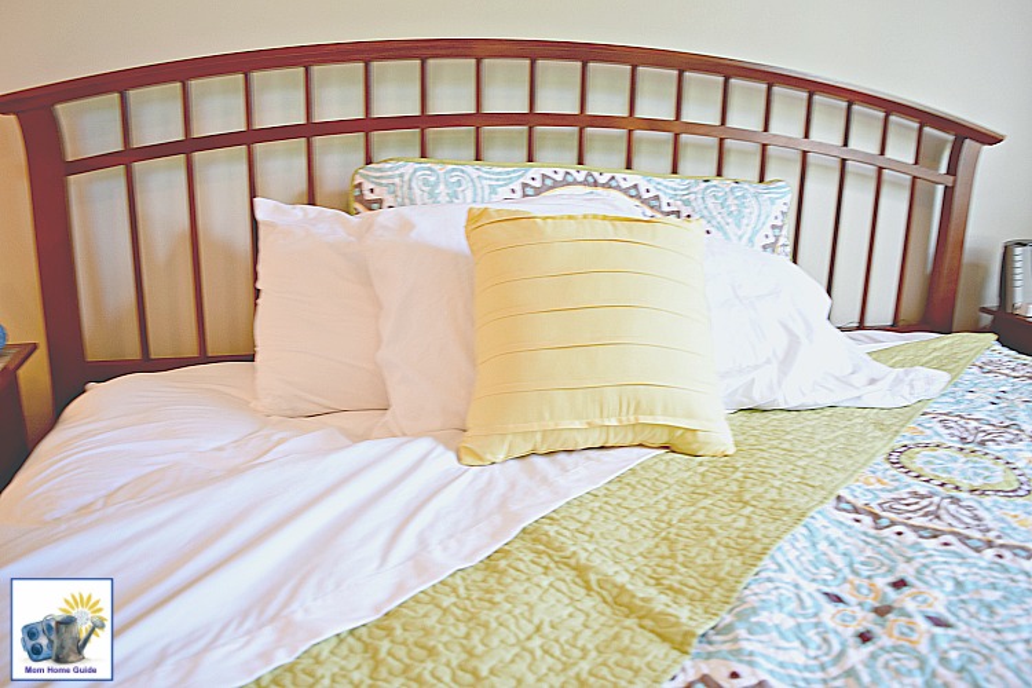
<question>The blue and white patterned sham @ x=652, y=191 is how far from the wooden headboard slat @ x=498, y=120?
(1) 0.19 meters
(2) 0.33 meters
(3) 0.11 meters
(4) 0.58 meters</question>
<answer>2</answer>
<question>Does the camera see the pleated yellow pillow @ x=590, y=337 from a shorter distance than the blue and white patterned sham @ x=652, y=191?
(1) Yes
(2) No</question>
<answer>1</answer>
<question>Distance from camera to the wooden headboard slat @ x=498, y=120 minus distance to pixel x=610, y=238: what is it?
(1) 0.54 meters
(2) 0.32 meters</question>
<answer>1</answer>
<question>pixel x=599, y=98 further from lens than pixel x=769, y=348
(1) Yes
(2) No</question>
<answer>1</answer>
<question>How far is the white pillow @ x=736, y=292 from where the picture was taken?
(1) 2.23 meters
(2) 1.17 meters</question>
<answer>1</answer>
<question>I'd like the distance from the camera to pixel x=299, y=347.
(1) 5.37 meters
(2) 1.37 meters
(3) 2.16 meters
(4) 3.40 meters</question>
<answer>3</answer>
